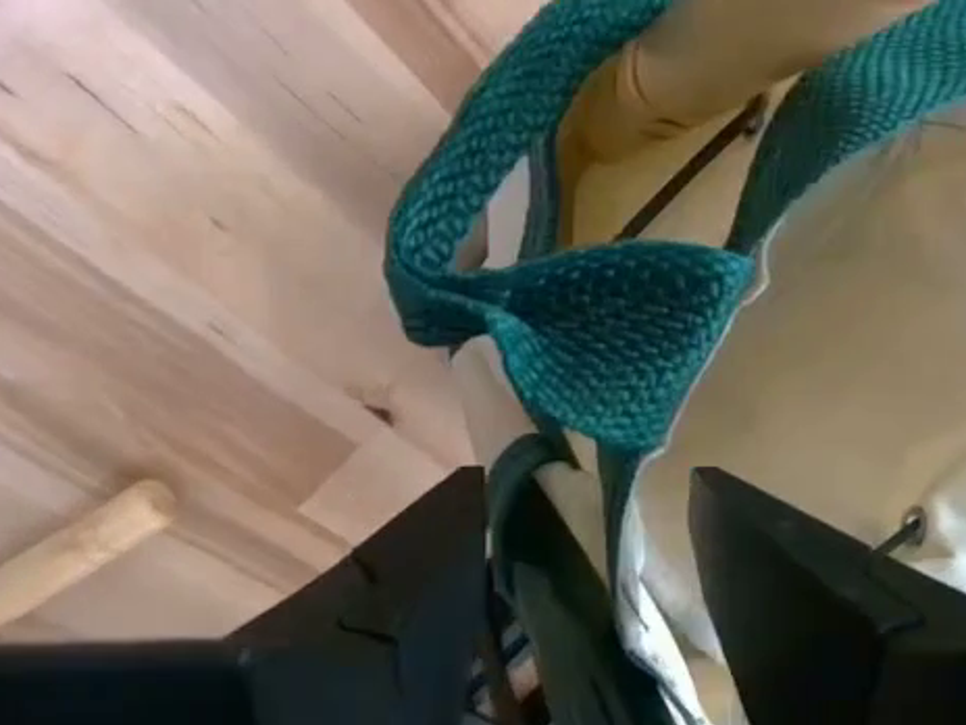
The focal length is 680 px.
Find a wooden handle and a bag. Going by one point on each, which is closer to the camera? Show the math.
Wooden handle: at (132, 517), depth ≈ 22.1 cm
Bag: at (631, 384), depth ≈ 8.1 cm
Compare the depths: 8.1 < 22.1
Closer: bag
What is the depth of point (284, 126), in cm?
18.9
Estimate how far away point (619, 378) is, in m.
0.08
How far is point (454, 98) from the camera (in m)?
0.20
